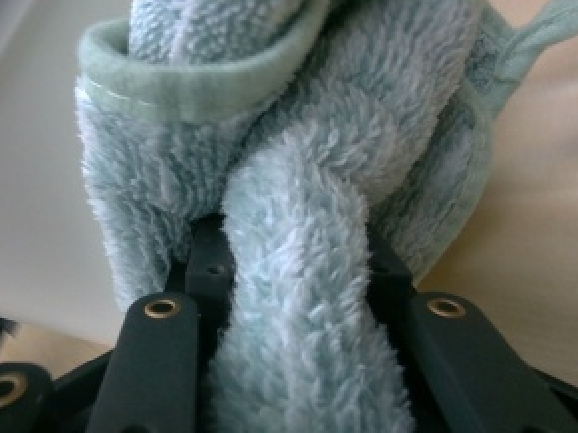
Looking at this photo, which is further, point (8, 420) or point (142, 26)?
point (142, 26)

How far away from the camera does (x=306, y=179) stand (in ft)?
0.250

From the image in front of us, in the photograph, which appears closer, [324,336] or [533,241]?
[324,336]

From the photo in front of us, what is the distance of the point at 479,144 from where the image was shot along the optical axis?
0.339 ft

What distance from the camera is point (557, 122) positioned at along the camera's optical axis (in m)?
0.156

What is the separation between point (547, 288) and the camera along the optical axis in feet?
0.447

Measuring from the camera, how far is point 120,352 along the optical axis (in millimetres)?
60

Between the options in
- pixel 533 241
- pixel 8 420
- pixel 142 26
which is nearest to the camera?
pixel 8 420

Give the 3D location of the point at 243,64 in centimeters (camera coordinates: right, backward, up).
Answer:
(-0.8, -7.1, 2.5)

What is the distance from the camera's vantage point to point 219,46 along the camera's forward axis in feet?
0.229

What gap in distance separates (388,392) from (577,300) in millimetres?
93

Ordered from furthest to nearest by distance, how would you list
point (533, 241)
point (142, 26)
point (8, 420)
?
point (533, 241), point (142, 26), point (8, 420)

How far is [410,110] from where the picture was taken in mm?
86

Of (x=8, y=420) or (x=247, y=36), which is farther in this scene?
(x=247, y=36)

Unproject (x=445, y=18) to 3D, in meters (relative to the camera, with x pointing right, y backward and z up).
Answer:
(0.030, -0.087, 0.038)

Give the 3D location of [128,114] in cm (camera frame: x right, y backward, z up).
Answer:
(-2.8, -7.2, 1.8)

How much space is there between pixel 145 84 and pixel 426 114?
5.4 centimetres

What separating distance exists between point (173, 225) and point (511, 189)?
4.76 inches

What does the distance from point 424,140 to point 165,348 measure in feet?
0.210

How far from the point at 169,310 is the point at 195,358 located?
0.051 feet

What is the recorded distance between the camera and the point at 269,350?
2.53 inches

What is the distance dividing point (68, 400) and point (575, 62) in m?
0.184

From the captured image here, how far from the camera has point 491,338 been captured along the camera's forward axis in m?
0.068
